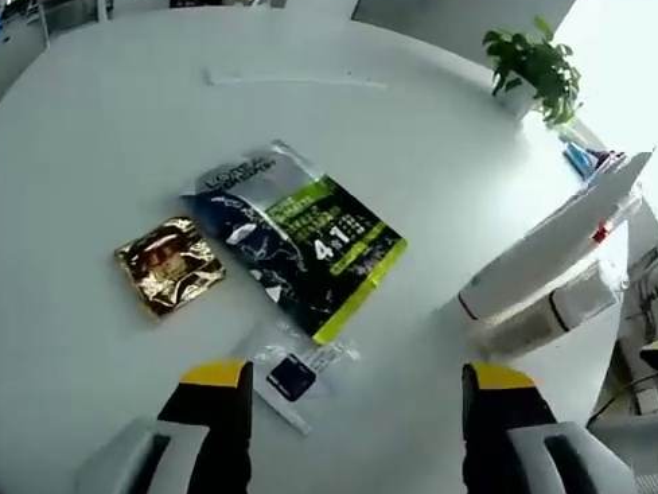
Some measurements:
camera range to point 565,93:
52.0 centimetres
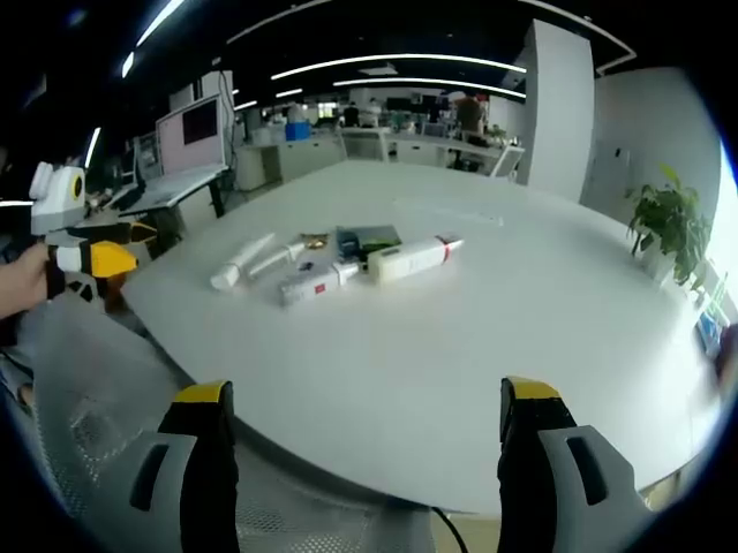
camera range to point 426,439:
17.5 centimetres
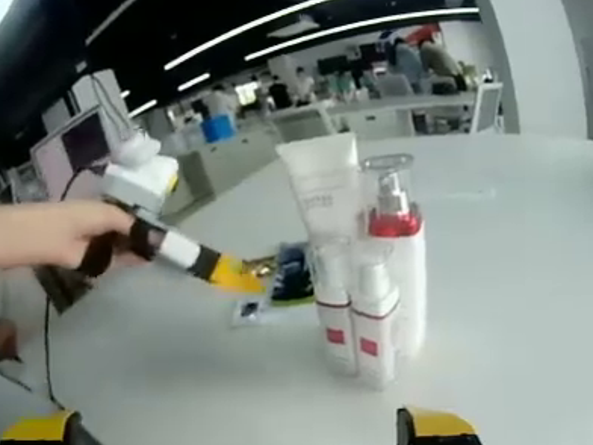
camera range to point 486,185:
56.0 centimetres
